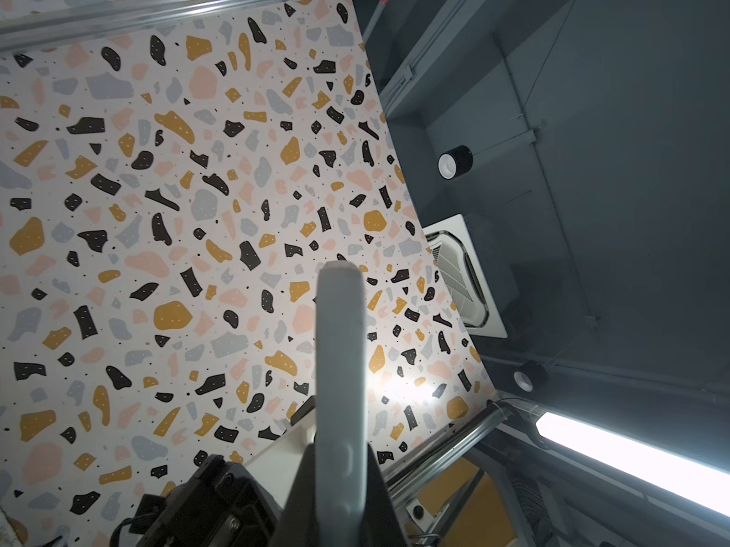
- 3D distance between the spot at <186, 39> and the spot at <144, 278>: 17.7 in.
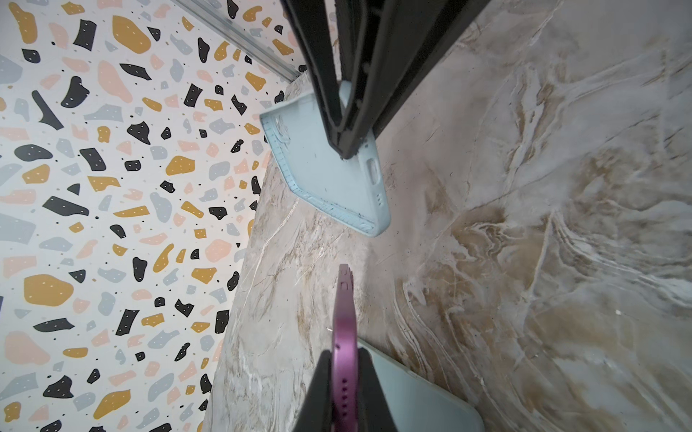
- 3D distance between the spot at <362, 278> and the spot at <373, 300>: 1.2 in.
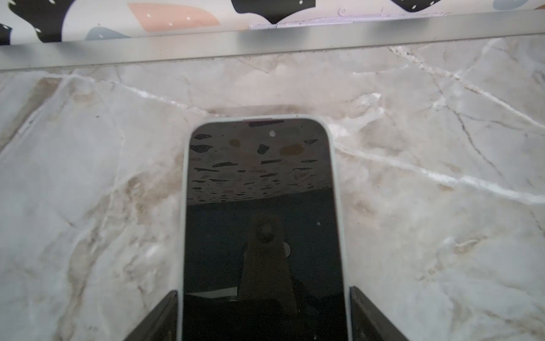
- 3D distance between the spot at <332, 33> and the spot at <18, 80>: 8.2 in.
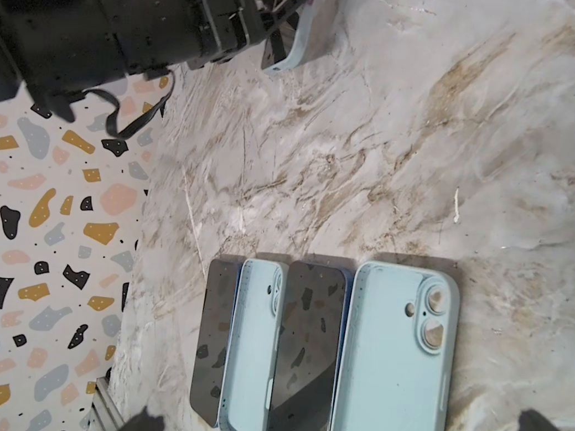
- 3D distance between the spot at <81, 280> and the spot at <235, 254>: 17.7 in.
